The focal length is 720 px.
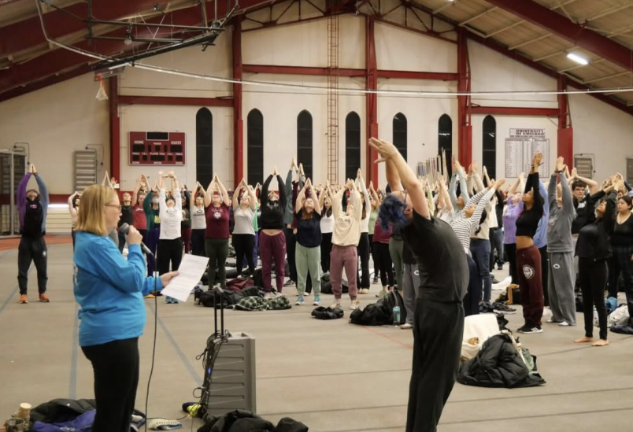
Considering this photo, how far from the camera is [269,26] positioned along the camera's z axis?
25.9 m

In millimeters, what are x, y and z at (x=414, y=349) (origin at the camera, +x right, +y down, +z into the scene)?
(633, 864, 4634)

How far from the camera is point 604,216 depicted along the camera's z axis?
7994 millimetres

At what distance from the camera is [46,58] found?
21260 millimetres

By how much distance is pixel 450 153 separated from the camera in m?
27.5

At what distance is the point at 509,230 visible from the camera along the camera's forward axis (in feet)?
39.2

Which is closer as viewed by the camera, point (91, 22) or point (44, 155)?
point (91, 22)

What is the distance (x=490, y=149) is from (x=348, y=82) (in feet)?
20.3

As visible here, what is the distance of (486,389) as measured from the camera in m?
6.13

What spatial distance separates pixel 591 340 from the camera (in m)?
8.07

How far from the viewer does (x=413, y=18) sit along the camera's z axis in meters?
27.3

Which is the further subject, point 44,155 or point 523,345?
point 44,155

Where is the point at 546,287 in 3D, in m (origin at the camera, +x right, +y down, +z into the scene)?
(3.32, 1.04, 10.40)

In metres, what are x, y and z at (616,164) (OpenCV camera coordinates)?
(11.86, -2.06, 28.49)

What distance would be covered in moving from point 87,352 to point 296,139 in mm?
23072

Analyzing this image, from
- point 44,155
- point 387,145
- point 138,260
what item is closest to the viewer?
point 138,260

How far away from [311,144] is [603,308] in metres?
19.4

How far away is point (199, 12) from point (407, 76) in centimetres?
907

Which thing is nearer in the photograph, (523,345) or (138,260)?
(138,260)

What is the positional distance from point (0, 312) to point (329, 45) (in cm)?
1854

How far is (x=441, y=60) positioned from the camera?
1075 inches

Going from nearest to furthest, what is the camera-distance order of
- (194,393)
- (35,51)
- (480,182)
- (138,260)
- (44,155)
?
(138,260), (194,393), (480,182), (35,51), (44,155)

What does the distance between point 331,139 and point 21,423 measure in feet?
73.7
